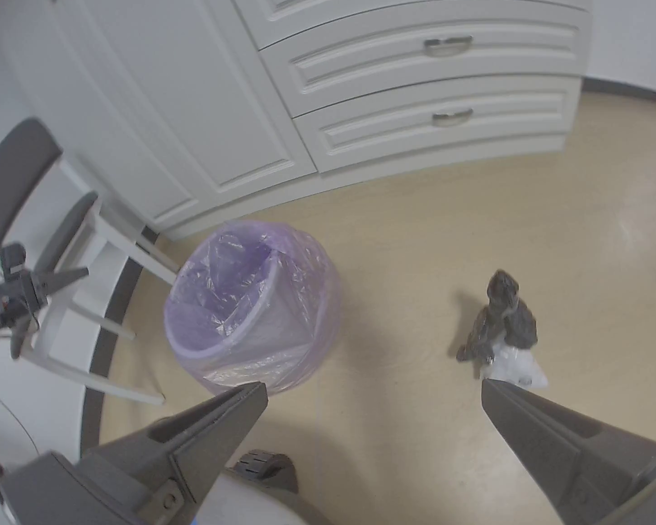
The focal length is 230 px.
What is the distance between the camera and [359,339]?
45.5cm

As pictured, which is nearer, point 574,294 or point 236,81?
point 574,294

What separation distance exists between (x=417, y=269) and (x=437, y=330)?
0.472 feet

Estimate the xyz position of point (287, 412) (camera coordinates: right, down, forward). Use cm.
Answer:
(-9.0, 29.9, 42.3)

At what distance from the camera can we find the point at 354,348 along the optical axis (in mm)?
450

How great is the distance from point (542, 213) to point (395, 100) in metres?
0.457

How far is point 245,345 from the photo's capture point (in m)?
0.267

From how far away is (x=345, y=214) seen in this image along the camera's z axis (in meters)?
0.664

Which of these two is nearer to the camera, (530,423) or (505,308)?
(530,423)

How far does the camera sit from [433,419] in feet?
1.049

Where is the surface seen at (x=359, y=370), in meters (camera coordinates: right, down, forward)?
(0.057, 0.207, 0.421)

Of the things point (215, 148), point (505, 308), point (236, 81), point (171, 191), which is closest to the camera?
point (505, 308)

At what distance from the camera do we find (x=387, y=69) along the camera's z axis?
0.420 meters

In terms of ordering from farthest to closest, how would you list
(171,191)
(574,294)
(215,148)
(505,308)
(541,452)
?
(171,191), (215,148), (574,294), (505,308), (541,452)

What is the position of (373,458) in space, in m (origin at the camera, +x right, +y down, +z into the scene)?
(0.066, 0.336, 0.322)

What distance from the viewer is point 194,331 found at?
34.6cm

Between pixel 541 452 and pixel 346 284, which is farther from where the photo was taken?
pixel 346 284

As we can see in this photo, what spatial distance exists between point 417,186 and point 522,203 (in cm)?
28.9

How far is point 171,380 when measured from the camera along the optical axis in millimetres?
582

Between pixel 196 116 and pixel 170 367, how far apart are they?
2.306 ft

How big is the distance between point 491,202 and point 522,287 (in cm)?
24.6

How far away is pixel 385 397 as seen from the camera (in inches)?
14.71

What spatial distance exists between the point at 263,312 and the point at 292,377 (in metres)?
0.095
